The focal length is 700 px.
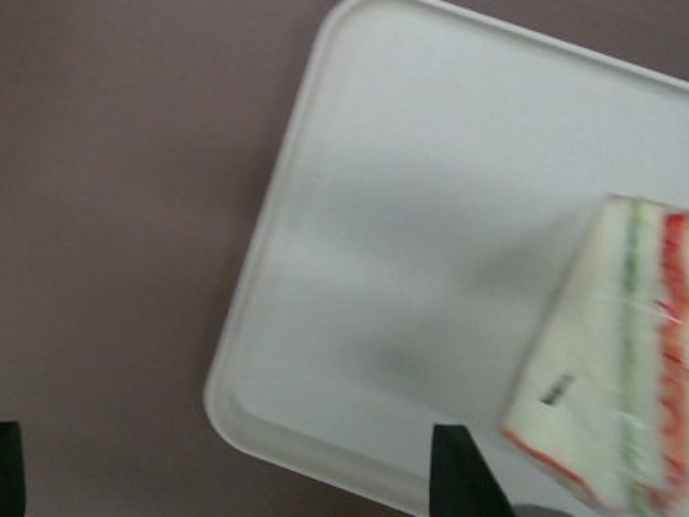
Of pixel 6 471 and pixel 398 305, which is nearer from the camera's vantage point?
pixel 6 471

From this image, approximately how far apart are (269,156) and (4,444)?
24.4cm

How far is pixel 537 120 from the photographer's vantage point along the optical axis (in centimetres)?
34.5

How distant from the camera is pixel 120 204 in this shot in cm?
37.5

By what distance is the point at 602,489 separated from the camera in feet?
1.08

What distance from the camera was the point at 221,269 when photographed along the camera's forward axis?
0.38 m

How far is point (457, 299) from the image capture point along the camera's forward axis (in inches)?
14.81

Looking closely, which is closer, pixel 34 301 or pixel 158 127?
pixel 158 127

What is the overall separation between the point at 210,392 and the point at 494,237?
0.587ft

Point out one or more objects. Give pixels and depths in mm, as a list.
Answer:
- cream tray (425, 219): 364 mm
- sandwich (620, 353): 329 mm

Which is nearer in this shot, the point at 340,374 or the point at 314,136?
the point at 314,136

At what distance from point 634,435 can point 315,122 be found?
0.669 ft

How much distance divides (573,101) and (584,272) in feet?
0.28

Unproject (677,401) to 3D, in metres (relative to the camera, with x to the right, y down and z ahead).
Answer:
(0.141, 0.060, 0.312)

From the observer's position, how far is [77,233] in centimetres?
38.2

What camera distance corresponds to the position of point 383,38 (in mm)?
337

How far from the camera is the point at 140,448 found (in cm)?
42.1

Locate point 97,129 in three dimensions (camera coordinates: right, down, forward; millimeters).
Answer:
(-134, -70, 363)
